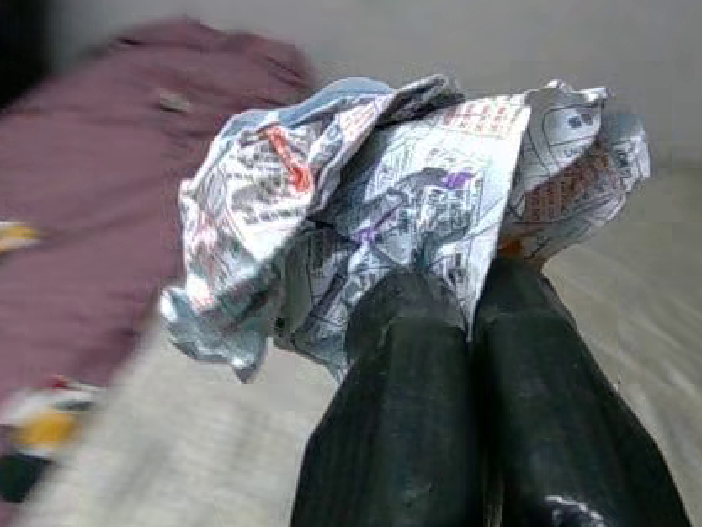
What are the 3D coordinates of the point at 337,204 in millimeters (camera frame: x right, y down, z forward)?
(-2, -10, 121)

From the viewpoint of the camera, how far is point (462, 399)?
0.214 ft

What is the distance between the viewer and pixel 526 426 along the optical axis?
0.063m

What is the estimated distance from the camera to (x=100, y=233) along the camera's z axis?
0.879m

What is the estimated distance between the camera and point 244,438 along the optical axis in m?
0.631

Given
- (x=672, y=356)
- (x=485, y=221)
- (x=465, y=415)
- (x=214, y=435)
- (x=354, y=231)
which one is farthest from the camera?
(x=672, y=356)

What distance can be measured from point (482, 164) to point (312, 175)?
30 millimetres

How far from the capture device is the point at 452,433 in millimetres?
62

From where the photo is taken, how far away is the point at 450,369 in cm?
6.8

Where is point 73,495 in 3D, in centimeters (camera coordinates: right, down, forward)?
(-22.1, 18.5, 57.1)

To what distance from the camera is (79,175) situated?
3.233 ft

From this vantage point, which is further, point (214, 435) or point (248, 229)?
point (214, 435)

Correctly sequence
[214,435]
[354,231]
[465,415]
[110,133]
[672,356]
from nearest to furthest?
1. [465,415]
2. [354,231]
3. [214,435]
4. [672,356]
5. [110,133]

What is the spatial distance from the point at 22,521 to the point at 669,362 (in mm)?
663

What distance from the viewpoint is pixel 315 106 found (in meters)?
0.125

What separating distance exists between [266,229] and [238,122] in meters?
0.025

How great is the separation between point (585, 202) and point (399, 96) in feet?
0.122

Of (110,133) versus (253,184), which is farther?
(110,133)

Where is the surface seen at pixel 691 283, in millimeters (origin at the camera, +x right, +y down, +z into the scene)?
(477, 29, 930)

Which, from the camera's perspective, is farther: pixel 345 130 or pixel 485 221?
pixel 345 130

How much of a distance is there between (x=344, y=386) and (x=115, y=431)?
0.611 meters

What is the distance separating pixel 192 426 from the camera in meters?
0.639

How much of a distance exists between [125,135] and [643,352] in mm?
815
